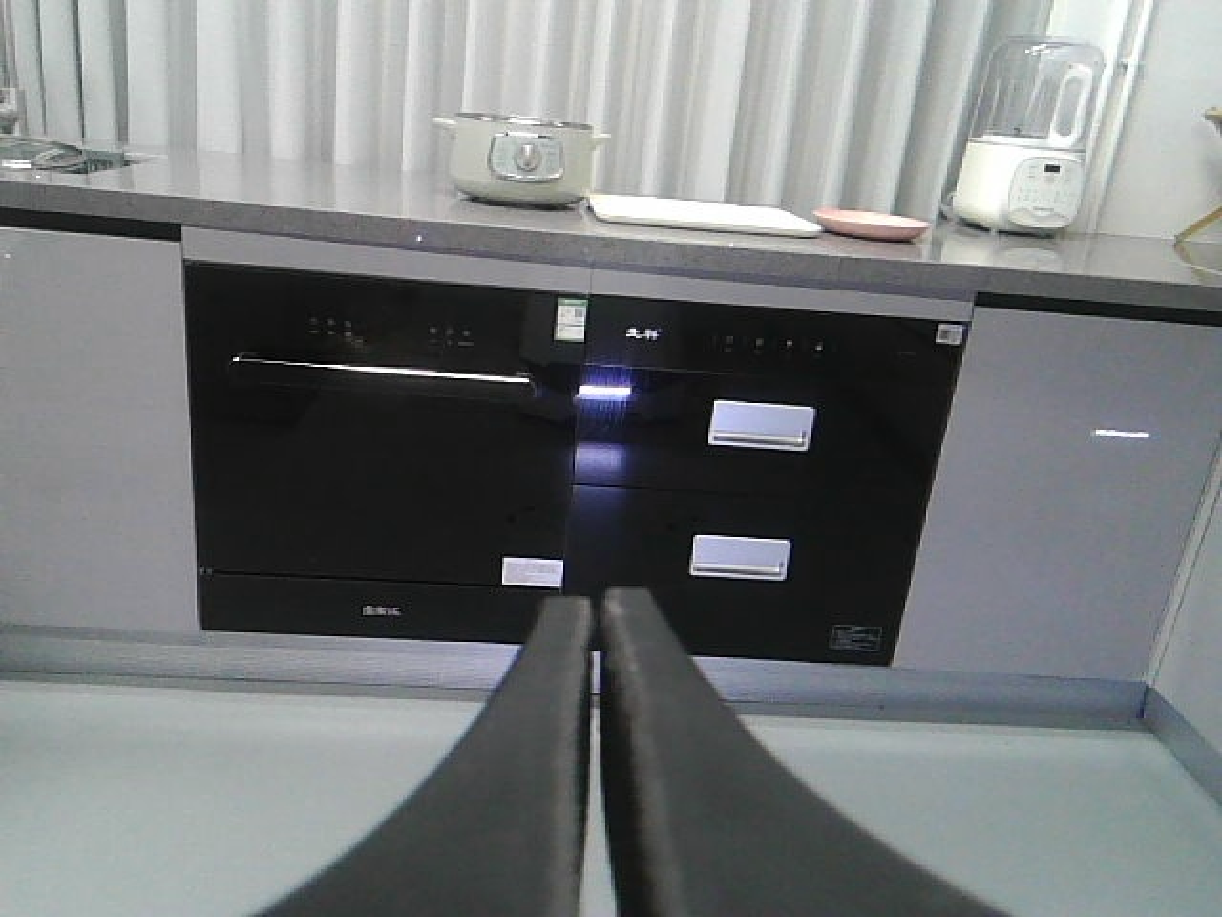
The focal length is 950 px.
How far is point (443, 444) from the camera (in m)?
1.464
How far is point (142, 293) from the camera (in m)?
1.353
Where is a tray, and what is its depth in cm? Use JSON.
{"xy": [701, 214], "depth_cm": 161.6}
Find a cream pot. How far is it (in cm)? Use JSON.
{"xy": [516, 161], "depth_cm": 149.6}
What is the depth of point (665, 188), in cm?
197.9
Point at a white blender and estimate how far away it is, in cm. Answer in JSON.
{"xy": [1030, 144], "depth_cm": 177.6}
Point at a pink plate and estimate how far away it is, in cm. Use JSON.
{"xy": [871, 226], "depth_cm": 155.3}
